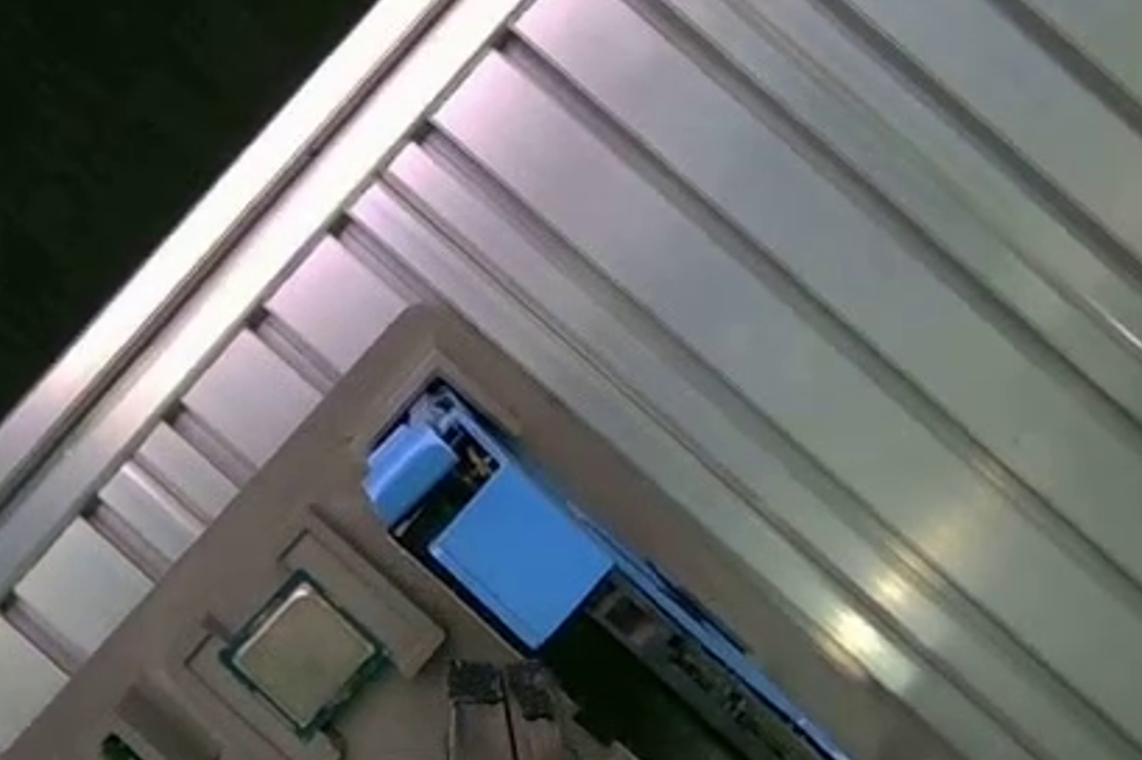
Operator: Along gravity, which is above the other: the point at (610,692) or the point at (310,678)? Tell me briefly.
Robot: Of the point at (610,692) and the point at (310,678), the point at (610,692) is higher.
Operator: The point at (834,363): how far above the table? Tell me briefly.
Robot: Relative to the table, the height of the point at (834,363) is 0.0 centimeters.
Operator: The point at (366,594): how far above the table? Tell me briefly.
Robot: Measured up from the table, the point at (366,594) is at 1.6 centimeters.
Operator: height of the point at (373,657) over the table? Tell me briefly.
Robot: Measured up from the table, the point at (373,657) is at 1.8 centimeters.
